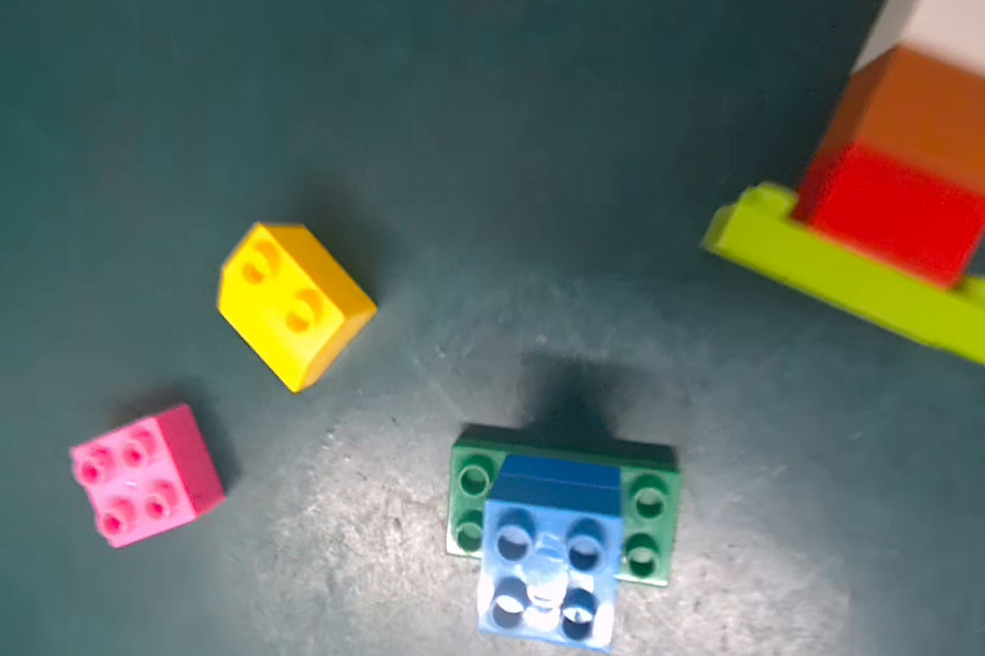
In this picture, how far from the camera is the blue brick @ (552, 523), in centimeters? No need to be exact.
The camera sees the blue brick @ (552, 523) at a depth of 17 centimeters.
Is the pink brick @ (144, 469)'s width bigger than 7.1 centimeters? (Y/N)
N.
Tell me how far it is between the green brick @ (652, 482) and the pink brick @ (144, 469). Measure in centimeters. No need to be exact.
The 3D distance between the green brick @ (652, 482) and the pink brick @ (144, 469) comes to 15 centimeters.
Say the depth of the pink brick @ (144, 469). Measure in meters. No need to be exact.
The distance between the lens and the pink brick @ (144, 469) is 0.22 meters.
